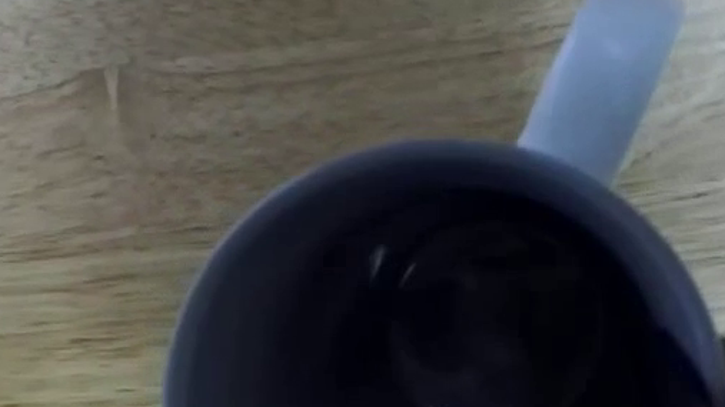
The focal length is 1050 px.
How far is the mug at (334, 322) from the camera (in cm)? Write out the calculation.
True span ≈ 7.5 cm
Edges: (165, 379), (643, 219)
Span in the image = √((643 − 165)² + (379 − 219)²) = 504 px
Distance from the camera = focal length × true span / span in the image = 1050 × 7.5 / 504 = 15.6 cm
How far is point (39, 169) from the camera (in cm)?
31.4
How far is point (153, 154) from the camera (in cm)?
31.2
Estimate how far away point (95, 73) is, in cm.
31.2
